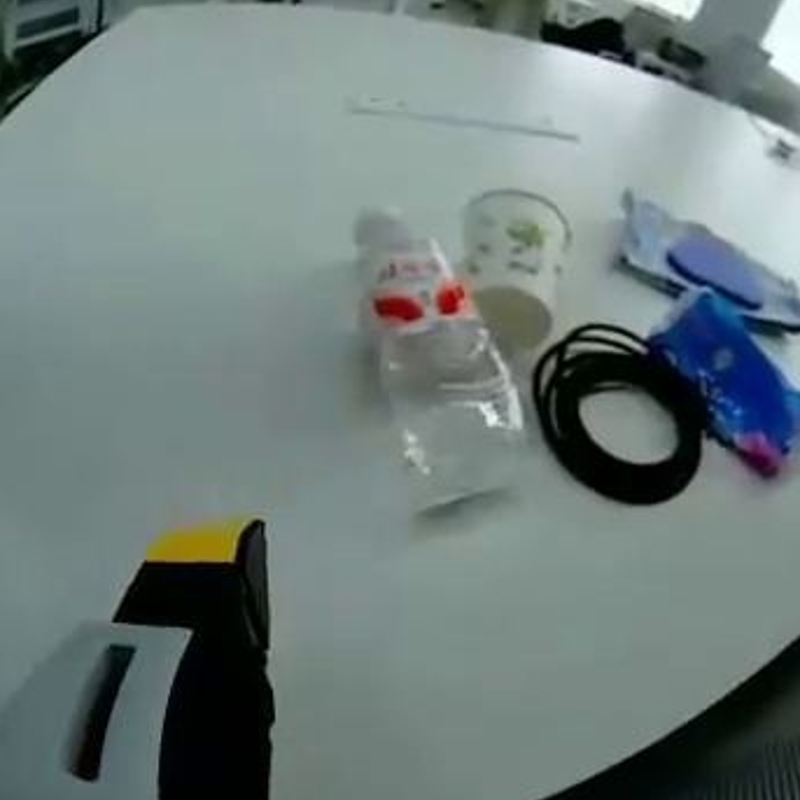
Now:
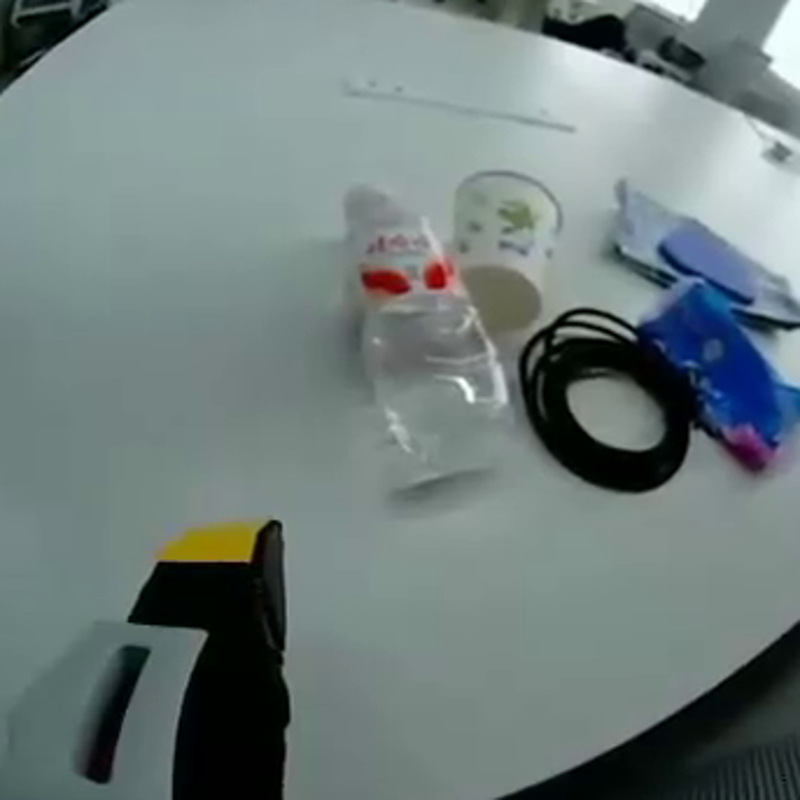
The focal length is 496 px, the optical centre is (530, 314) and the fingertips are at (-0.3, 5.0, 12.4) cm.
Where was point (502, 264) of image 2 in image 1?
[513, 285]
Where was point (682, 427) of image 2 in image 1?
[694, 437]
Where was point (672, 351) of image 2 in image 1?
[683, 361]
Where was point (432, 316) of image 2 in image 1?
[446, 340]
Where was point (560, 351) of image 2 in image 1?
[572, 366]
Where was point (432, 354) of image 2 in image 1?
[447, 380]
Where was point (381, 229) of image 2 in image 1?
[392, 254]
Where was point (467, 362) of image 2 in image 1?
[482, 387]
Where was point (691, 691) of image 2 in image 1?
[708, 699]
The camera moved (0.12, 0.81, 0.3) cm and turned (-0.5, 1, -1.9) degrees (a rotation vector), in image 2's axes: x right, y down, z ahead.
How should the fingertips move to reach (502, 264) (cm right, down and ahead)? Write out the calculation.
In image 1: (513, 285)
Lens distortion: small
Corrected for the turn = (513, 285) rotated by (0.5, -1, 1.9) degrees = (505, 280)
Parallax in y = 280 - 264 = 16 px
Pixels from centre = 280 - 314 = -34 px
Depth = (focal length × move down - pixels from centre × move ahead) / parallax = (496 × 0.81 - (-34) × 0.3) / 16 = (401.76 - (-10.2)) / 16 = 411.96 / 16 = 25.7 cm
Right of the camera = (x - centre x) × depth / focal length = (502 - 530) × 25.7 / 496 = -1.5 cm
Down from the camera = (y - centre y) × depth / focal length = (264 - 314) × 25.7 / 496 = -2.6 cm
Offset = (right, down, depth) - fingertips = (-1.5, -2.6, 25.7) - (-0.3, 5.0, 12.4) = (-1.2, -7.6, 13.3) cm
Is that point where the fingertips would close? no
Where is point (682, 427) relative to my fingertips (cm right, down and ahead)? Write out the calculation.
In image 1: (694, 437)
Lens distortion: too large to triangulate
Depth by eye ≈ 27.9 cm
Right of the camera ≈ 9.0 cm
Down from the camera ≈ 6.7 cm
Offset = (right, down, depth) - fingertips = (9.0, 6.7, 27.9) - (-0.3, 5.0, 12.4) = (9.3, 1.7, 15.5) cm
Is that point where the fingertips would close? no
